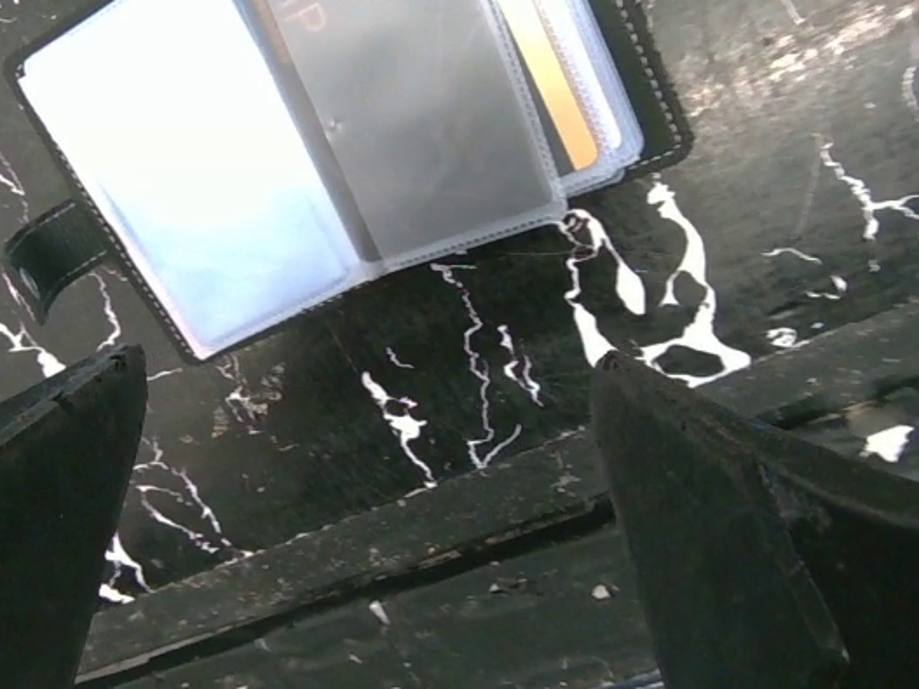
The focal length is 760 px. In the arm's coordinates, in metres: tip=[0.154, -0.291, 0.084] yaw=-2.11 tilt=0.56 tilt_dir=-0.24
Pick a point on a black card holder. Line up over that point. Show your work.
Black card holder: at (65, 243)
Where the gripper would land: (405, 275)
Offset right in the picture ~ -0.102 m
Offset up in the picture ~ 0.002 m
Picture right, in the arm's axes = (cos(yaw), sin(yaw)) = (cos(-2.11), sin(-2.11)) = (-0.513, -0.858)
Picture up, in the arm's axes = (-sin(yaw), cos(yaw)) = (0.858, -0.513)
Move = offset right * picture right + offset up * picture up = -0.102 * (-0.513, -0.858) + 0.002 * (0.858, -0.513) = (0.054, 0.086) m
Goal = tip + move = (0.154, -0.291) + (0.054, 0.086) = (0.208, -0.205) m
Distance to move = sqrt(0.054**2 + 0.086**2) = 0.102 m
Already lined up (within 0.02 m)? 0.102 >= 0.02, so no
